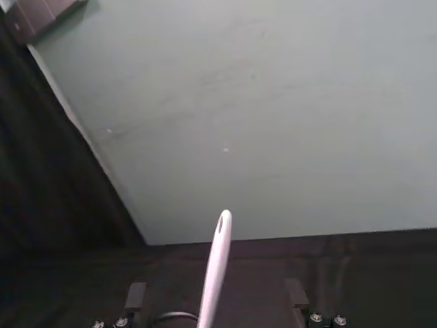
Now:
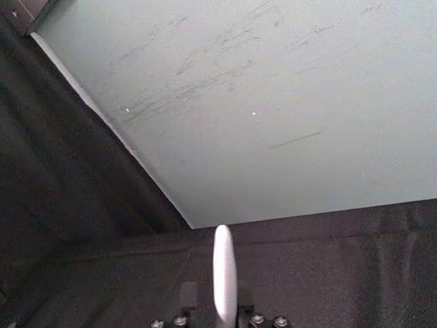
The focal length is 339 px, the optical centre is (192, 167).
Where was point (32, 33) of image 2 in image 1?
[30, 46]
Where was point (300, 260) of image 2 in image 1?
[253, 274]
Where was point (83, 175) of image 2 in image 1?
[54, 186]
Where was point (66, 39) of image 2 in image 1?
[62, 57]
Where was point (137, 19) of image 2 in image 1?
[133, 51]
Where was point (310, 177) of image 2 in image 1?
[268, 214]
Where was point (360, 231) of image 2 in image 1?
[304, 253]
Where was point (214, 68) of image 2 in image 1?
[195, 105]
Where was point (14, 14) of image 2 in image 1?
[17, 26]
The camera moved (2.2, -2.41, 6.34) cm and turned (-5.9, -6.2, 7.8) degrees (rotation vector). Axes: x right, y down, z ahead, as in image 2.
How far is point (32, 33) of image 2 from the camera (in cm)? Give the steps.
In image 1: (30, 46)
Lens distortion: small
With the camera's turn undone = (30, 46) rotated by (5.9, 6.2, -7.8) degrees = (51, 33)
Parallax in x = 51 - 32 = 19 px
Pixels from centre = 51 - 192 = -141 px
Depth = (focal length * move right - pixels from centre * move ahead) / parallax = (339 * 2.2 - (-141) * 6.34) / 19 = (745.8 - (-893.94)) / 19 = 1639.74 / 19 = 86.3 cm
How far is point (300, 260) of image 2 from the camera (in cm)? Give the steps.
In image 1: (253, 274)
Lens distortion: small
With the camera's turn undone = (253, 274) rotated by (5.9, 6.2, -7.8) degrees = (301, 227)
Parallax in y = 227 - 260 = -33 px
Pixels from centre = 227 - 167 = 60 px
Depth = (focal length * move down - pixels from centre * move ahead) / parallax = (339 * (-2.41) - 60 * 6.34) / (-33) = (-816.99 - 380.4) / (-33) = -1197.39 / (-33) = 36.3 cm
